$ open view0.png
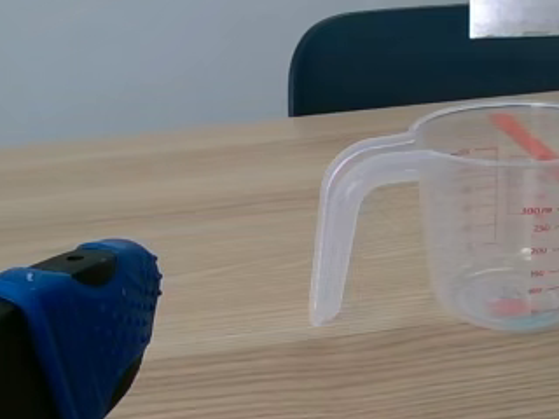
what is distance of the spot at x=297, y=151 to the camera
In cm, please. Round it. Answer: 59 centimetres
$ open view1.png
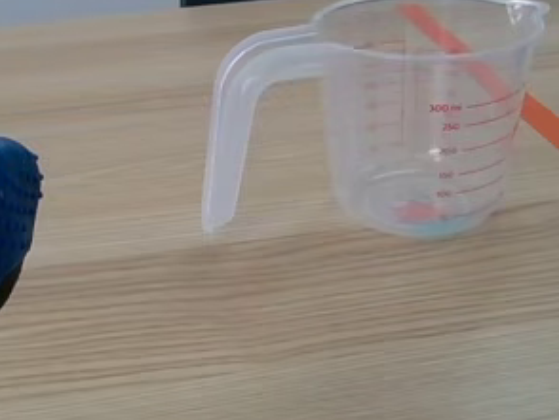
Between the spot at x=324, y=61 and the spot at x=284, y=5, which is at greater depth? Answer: the spot at x=284, y=5
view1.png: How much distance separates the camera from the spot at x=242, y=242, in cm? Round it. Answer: 33 centimetres
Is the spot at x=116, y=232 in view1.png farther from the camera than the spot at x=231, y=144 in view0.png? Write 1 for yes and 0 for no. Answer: 0
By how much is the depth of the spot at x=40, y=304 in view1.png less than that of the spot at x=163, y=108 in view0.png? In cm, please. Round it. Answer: 78 centimetres
